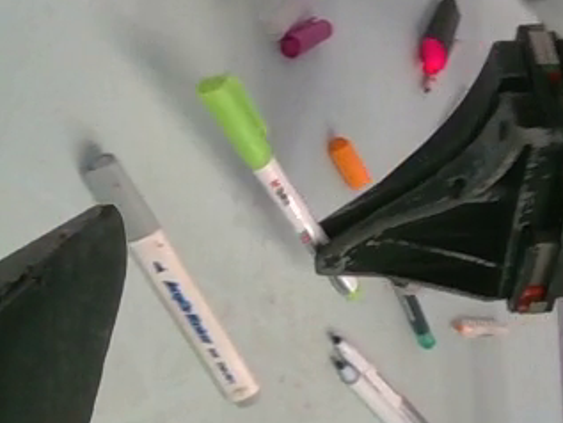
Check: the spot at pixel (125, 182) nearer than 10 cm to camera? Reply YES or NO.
NO

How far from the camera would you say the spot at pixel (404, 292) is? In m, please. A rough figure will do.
It's 0.47 m away.

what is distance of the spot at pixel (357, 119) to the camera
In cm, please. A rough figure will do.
Somewhere near 44 cm.

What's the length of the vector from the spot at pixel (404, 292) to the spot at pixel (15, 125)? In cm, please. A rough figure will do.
Straight line: 29 cm.

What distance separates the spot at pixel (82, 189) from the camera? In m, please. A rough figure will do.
Around 0.26 m.

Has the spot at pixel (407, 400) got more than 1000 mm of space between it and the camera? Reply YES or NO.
NO

